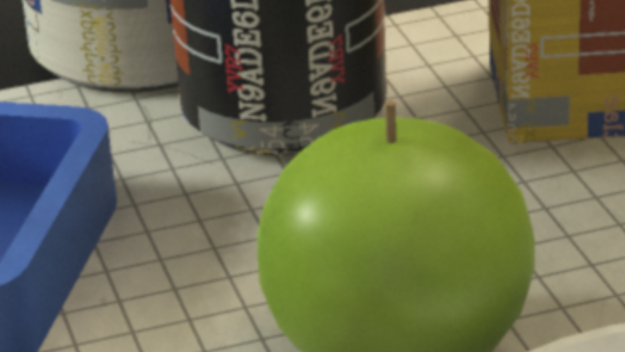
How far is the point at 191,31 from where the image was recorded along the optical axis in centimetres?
58.5

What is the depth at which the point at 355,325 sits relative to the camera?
46.9cm

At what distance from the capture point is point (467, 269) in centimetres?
46.7

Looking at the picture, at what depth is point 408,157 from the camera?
47.5cm
